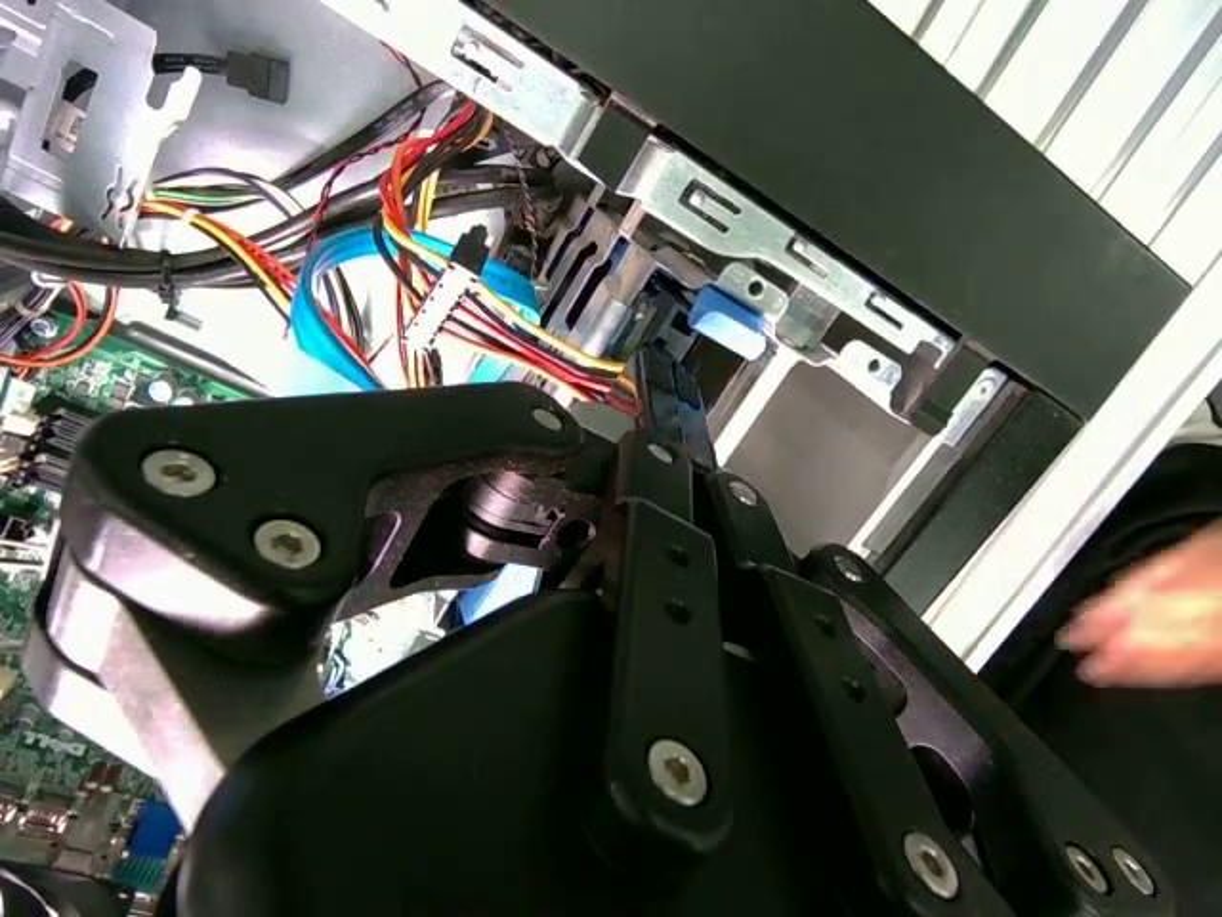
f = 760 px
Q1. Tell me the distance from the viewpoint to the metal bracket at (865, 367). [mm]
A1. Approximately 174 millimetres

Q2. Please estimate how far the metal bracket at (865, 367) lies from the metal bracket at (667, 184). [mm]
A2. Approximately 67 millimetres

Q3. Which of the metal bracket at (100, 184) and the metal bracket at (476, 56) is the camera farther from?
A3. The metal bracket at (100, 184)

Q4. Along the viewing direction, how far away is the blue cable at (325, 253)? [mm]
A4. Approximately 227 millimetres

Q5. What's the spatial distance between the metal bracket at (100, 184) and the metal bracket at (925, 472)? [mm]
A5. Approximately 240 millimetres

